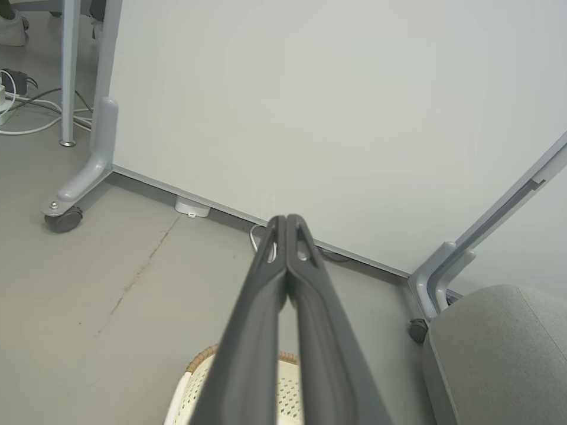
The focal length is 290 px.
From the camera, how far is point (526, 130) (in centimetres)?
62.6

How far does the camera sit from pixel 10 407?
0.398 meters

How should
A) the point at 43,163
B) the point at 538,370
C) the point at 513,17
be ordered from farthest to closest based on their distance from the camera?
the point at 43,163 → the point at 513,17 → the point at 538,370

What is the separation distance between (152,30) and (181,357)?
628 mm

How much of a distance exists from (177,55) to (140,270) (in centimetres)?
45.8

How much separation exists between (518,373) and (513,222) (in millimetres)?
473

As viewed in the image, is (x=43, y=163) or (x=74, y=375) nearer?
(x=74, y=375)

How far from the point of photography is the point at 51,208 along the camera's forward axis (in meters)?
0.593

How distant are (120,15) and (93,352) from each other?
0.619 m

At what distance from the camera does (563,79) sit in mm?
556

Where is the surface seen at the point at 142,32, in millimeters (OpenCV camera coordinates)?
(-277, -356, 560)

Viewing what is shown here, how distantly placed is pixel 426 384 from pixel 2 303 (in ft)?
2.825

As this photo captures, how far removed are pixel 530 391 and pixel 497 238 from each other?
492mm

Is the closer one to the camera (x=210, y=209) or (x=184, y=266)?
(x=184, y=266)

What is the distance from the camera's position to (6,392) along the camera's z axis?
1.343 ft

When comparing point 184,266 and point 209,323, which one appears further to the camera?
point 184,266

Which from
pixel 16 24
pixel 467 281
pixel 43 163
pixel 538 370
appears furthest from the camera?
pixel 16 24

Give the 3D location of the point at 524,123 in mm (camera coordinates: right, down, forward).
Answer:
(545, -202, 616)

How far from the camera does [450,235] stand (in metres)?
0.819

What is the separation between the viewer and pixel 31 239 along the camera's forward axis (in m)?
0.594

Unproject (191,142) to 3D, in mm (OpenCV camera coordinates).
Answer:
(-219, -168, 693)

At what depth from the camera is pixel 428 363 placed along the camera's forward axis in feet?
2.186

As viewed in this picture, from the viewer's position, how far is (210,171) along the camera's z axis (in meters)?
0.736
